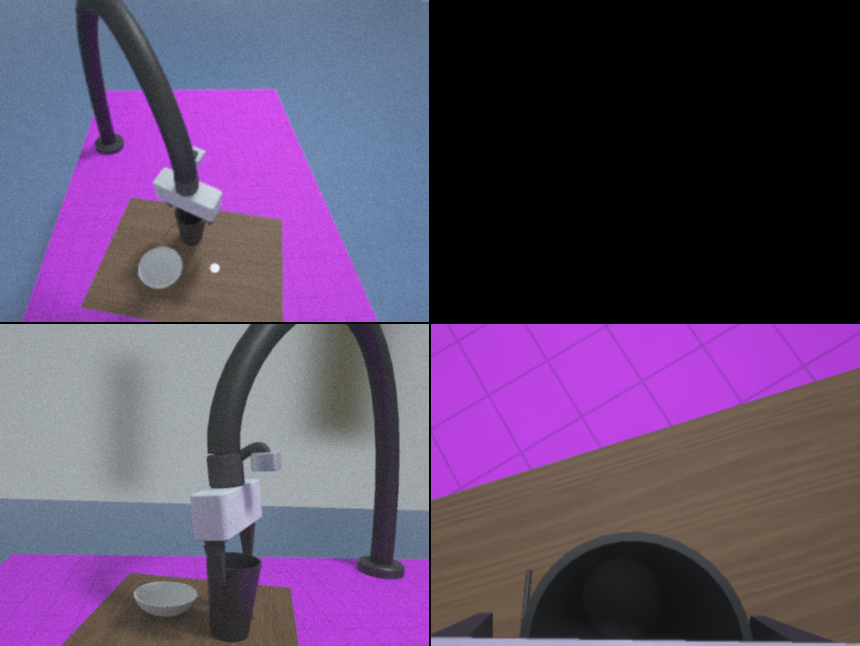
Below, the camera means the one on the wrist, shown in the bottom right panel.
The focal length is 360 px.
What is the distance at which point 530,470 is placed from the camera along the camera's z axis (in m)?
0.22

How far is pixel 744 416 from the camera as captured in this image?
240 millimetres

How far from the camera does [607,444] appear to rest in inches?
9.00

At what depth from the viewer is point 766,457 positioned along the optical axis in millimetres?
238

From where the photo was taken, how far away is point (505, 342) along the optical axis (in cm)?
23.1

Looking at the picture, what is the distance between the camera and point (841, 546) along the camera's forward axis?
0.23 meters

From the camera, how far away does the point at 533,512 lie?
21.6 cm
